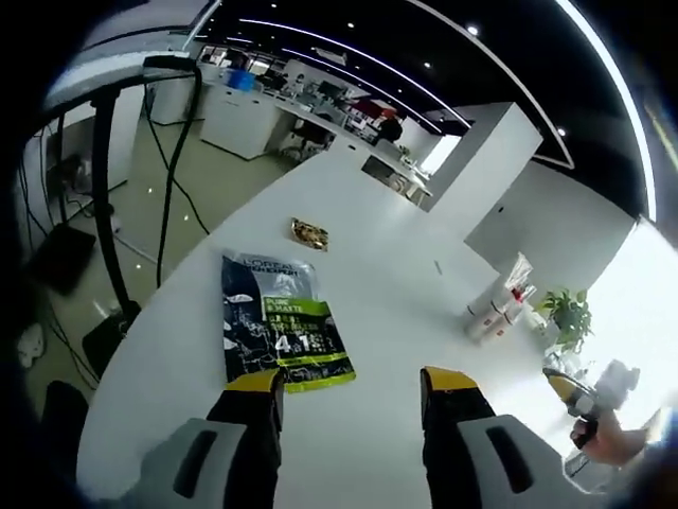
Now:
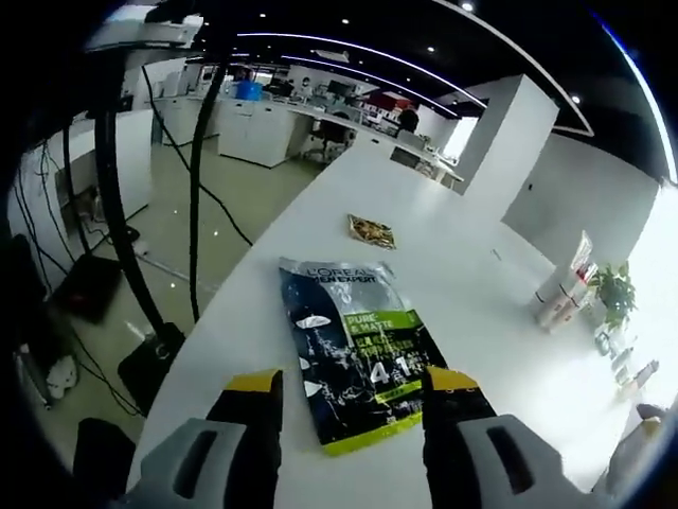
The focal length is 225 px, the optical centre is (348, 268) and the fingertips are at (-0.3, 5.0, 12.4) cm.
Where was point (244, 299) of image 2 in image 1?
[192, 276]
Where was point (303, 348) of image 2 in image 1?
[229, 317]
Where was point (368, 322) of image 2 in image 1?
[282, 305]
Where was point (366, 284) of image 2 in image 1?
[288, 276]
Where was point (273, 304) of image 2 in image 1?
[213, 284]
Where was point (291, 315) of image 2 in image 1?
[225, 292]
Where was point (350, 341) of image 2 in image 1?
[263, 316]
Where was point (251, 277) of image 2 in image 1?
[202, 261]
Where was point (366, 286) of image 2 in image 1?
[288, 278]
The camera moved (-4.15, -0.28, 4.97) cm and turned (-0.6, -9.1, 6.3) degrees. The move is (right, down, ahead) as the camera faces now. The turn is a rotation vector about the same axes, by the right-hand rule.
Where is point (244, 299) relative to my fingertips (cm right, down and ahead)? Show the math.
Same point in image 1: (192, 276)
Lens distortion: too large to triangulate
Depth by eye ≈ 15.0 cm
Right of the camera ≈ -7.6 cm
Down from the camera ≈ 2.2 cm
From the fingertips = (right, down, depth) − fingertips = (-7.6, 2.2, 15.0) − (-0.3, 5.0, 12.4) = (-7.3, -2.8, 2.6) cm
Between the fingers? no
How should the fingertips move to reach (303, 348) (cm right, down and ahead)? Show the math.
Same point in image 1: (229, 317)
Lens distortion: too large to triangulate
Depth by eye ≈ 13.7 cm
Right of the camera ≈ -2.9 cm
Down from the camera ≈ 5.1 cm
From the fingertips = (right, down, depth) − fingertips = (-2.9, 5.1, 13.7) − (-0.3, 5.0, 12.4) = (-2.6, 0.1, 1.3) cm
Between the fingers? maybe
